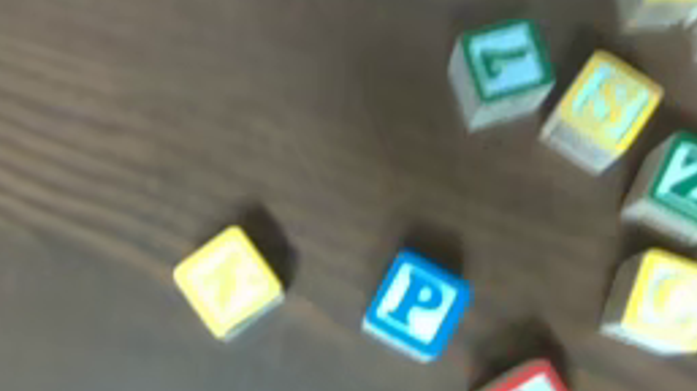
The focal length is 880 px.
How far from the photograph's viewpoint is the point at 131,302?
13.84 inches

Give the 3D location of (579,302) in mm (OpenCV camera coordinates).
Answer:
(91, 43, 355)

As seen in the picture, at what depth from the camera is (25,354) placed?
0.346 meters

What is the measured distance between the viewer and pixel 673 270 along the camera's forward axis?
0.327m

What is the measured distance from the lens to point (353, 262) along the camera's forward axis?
35.7 centimetres

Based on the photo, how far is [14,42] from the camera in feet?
1.234

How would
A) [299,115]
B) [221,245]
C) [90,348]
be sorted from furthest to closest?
[299,115] → [90,348] → [221,245]

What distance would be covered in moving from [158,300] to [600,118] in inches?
7.33

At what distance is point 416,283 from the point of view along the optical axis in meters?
0.325

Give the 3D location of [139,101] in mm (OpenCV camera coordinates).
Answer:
(-89, -39, 371)

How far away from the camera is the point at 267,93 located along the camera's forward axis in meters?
0.372

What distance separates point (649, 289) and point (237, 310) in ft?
0.494

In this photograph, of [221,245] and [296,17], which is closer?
[221,245]

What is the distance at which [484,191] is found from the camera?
0.364 m

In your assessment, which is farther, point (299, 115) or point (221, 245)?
point (299, 115)

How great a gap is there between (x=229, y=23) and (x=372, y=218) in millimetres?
104

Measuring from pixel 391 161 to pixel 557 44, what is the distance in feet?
0.282

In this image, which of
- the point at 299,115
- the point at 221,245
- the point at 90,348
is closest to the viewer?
the point at 221,245

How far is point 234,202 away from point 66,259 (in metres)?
0.073

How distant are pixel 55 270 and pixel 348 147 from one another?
0.130 m

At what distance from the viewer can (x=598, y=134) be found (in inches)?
13.36

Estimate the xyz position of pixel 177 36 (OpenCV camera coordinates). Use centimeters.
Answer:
(-7.4, -6.7, 37.8)
